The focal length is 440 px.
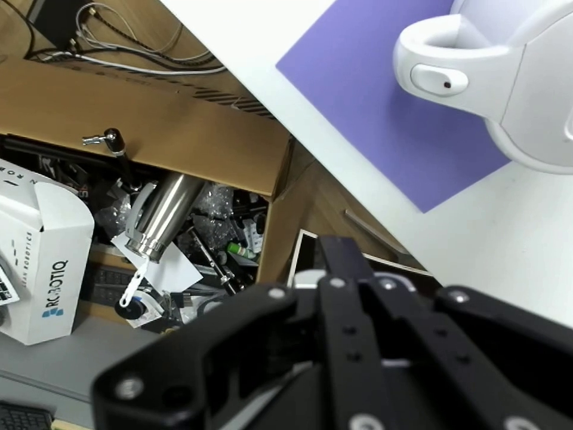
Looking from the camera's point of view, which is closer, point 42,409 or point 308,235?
point 42,409

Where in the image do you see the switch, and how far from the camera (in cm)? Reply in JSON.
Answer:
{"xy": [439, 80], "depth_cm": 29.4}

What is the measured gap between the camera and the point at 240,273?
43.10 inches

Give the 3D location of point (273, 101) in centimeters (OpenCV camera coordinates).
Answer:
(-1.5, -13.0, 50.2)

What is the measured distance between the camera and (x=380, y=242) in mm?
1480

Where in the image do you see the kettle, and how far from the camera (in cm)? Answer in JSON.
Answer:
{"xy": [549, 107], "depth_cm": 28.5}

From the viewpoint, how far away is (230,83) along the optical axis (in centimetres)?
124.2

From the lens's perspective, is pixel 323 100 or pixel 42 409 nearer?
pixel 323 100

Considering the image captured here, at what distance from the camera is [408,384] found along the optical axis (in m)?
0.092

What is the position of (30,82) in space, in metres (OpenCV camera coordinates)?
(-0.614, -0.320, 1.017)

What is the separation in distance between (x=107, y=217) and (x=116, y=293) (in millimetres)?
211

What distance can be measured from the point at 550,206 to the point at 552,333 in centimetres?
48.3

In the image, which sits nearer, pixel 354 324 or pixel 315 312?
pixel 354 324

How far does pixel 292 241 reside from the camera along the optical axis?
1.283 metres

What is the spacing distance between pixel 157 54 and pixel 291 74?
89.3 centimetres

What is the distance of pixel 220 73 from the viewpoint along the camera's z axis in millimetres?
1229

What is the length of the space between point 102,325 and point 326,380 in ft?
4.058

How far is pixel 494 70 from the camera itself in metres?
0.282

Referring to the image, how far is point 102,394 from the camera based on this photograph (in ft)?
0.260
